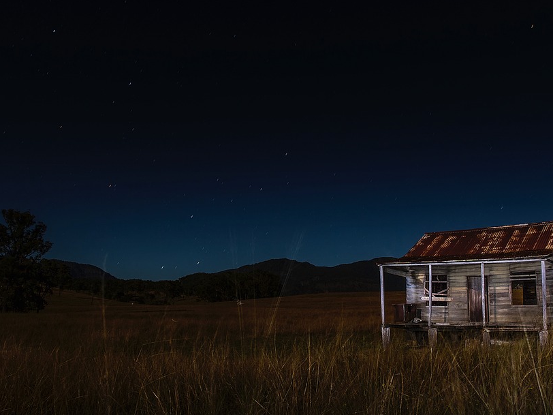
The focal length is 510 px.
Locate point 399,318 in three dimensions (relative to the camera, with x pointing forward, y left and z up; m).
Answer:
(20.06, -4.92, -4.43)

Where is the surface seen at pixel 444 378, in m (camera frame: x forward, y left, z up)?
(4.29, -1.44, -1.46)

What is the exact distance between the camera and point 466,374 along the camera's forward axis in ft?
15.6

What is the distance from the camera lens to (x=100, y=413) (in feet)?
14.0

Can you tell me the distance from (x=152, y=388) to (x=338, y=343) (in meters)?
2.38

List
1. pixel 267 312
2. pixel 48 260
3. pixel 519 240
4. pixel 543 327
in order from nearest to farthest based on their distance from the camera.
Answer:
pixel 543 327 < pixel 519 240 < pixel 267 312 < pixel 48 260

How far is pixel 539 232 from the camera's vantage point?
19.8 meters

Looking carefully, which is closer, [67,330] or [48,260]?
[67,330]

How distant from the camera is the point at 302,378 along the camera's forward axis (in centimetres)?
442

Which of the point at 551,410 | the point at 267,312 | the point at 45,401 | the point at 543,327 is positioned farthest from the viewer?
the point at 267,312

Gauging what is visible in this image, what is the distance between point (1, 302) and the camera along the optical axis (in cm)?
4137

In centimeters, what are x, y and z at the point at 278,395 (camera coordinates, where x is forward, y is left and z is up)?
(385, -2, -142)

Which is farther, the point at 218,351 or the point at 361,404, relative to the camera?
the point at 218,351

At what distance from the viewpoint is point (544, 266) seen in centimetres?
1665

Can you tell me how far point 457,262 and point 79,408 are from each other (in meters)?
16.9

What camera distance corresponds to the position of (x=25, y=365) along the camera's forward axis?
18.8 feet

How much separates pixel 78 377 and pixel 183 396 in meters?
1.43

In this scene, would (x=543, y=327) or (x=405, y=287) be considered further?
(x=405, y=287)

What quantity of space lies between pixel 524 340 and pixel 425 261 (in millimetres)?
15216

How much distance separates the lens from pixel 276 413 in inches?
147

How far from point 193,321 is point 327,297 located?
47.4 meters

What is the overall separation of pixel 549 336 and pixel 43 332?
70.2 feet

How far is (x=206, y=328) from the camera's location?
24709 mm
